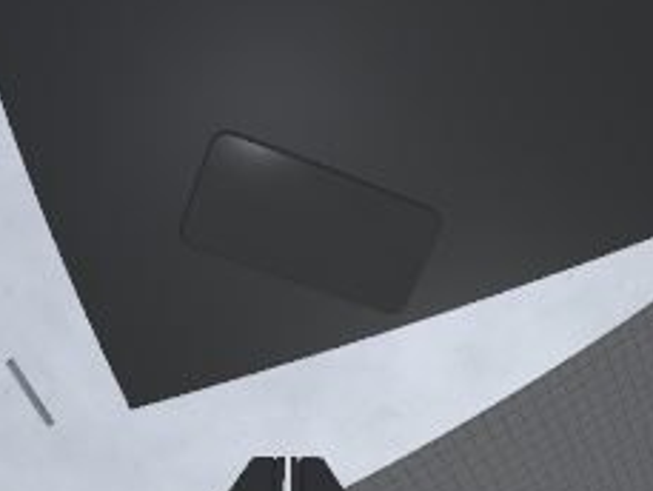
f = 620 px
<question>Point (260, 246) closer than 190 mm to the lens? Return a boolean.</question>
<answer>false</answer>
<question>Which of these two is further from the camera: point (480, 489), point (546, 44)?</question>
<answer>point (480, 489)</answer>
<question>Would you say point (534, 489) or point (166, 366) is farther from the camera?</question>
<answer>point (534, 489)</answer>
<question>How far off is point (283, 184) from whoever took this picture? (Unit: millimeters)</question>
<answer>354</answer>
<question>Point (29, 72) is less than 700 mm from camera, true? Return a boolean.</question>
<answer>true</answer>
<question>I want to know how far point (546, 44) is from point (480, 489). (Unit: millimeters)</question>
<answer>1480</answer>
